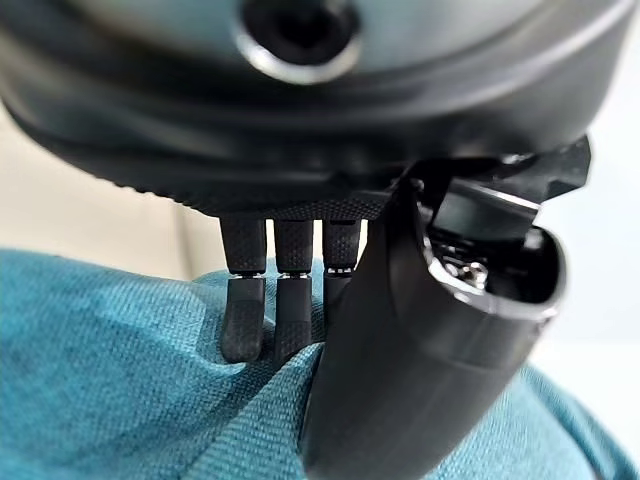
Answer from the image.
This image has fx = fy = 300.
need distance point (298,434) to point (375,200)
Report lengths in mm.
64mm.

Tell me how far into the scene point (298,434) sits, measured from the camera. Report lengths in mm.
78mm.

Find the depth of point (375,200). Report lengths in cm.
8.1cm.

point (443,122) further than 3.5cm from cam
Yes.

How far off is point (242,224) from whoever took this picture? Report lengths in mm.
112mm.

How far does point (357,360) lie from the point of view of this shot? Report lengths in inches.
2.6in.

